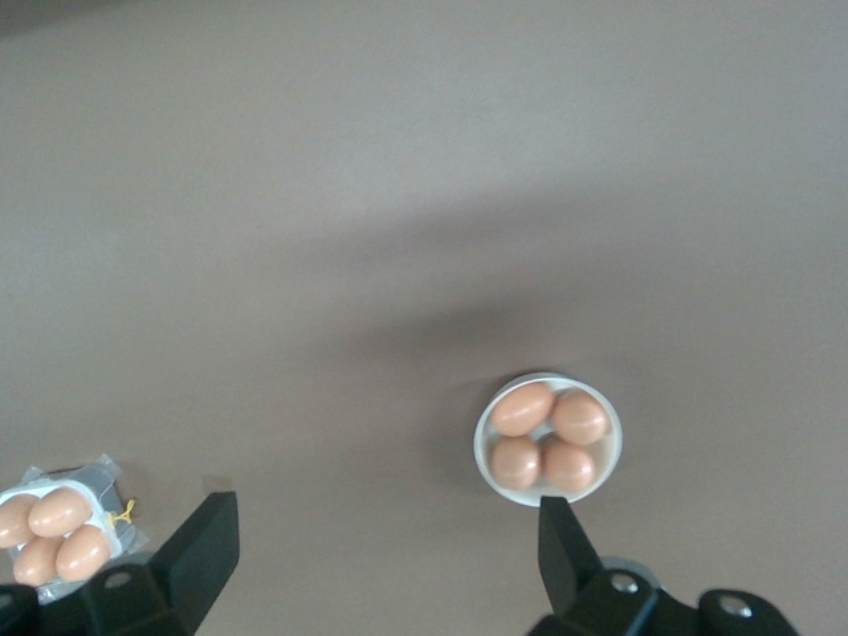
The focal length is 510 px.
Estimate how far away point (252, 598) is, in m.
0.536
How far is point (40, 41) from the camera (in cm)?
40.8
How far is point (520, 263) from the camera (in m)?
0.433
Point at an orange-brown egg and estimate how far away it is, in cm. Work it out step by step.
Location: (62, 509)
Edges: (43, 496), (73, 531)
Size in the image = sqrt((73 - 43)**2 + (531 - 496)**2) = 46 px
True size ~ 4.1 cm
Depth = focal length * true size / size in the image = 510 * 4.1 / 46 = 45.5 cm
